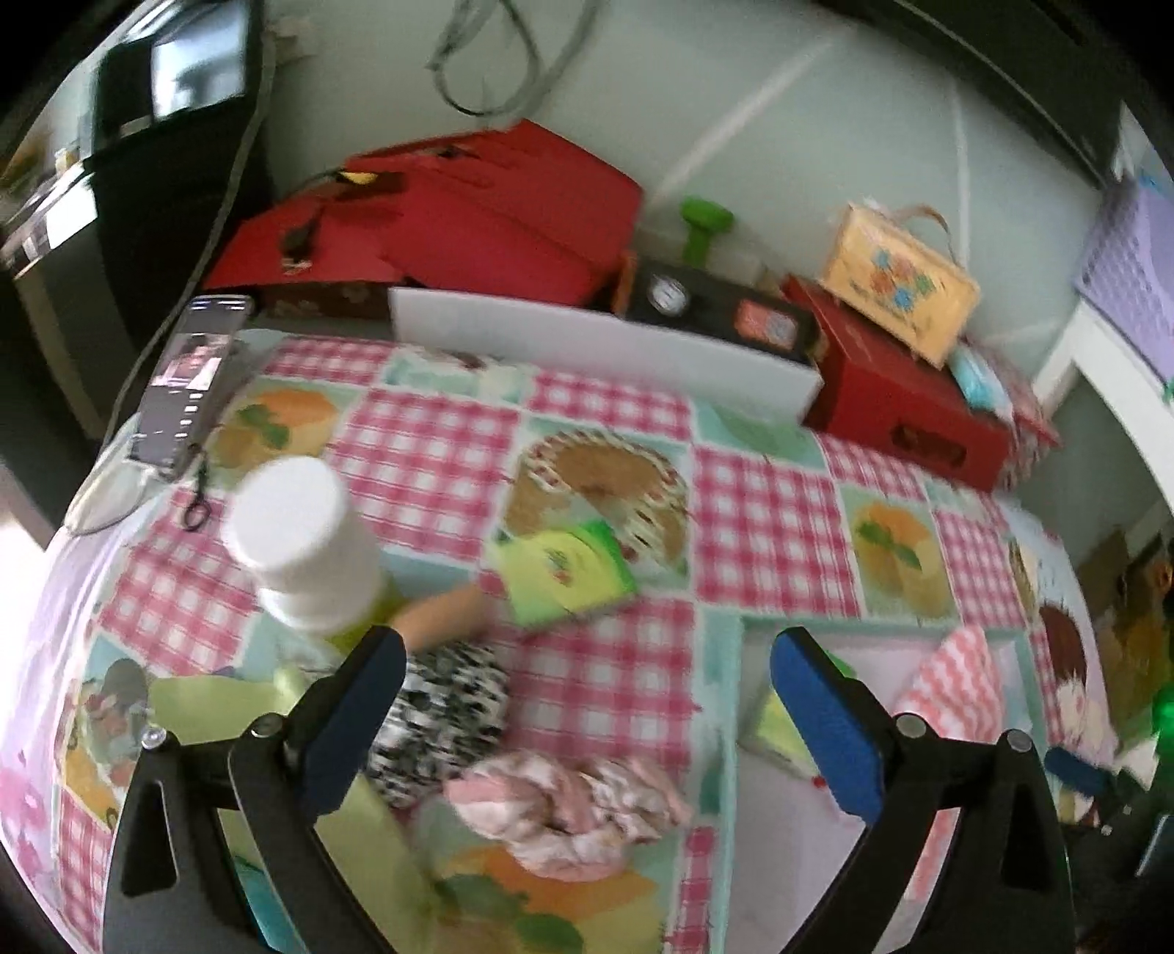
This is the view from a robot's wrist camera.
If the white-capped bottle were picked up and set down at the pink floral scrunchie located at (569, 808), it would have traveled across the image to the right.
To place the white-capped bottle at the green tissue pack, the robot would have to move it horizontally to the right in the image.
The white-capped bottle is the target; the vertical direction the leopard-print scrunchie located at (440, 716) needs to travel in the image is up.
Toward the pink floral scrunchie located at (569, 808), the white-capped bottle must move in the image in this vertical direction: down.
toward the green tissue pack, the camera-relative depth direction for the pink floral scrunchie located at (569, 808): farther
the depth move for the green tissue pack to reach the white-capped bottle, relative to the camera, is closer
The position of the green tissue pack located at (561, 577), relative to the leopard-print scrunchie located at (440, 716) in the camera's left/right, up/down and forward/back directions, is 4.6 centimeters to the right, 4.8 centimeters up and 6.3 centimeters forward.
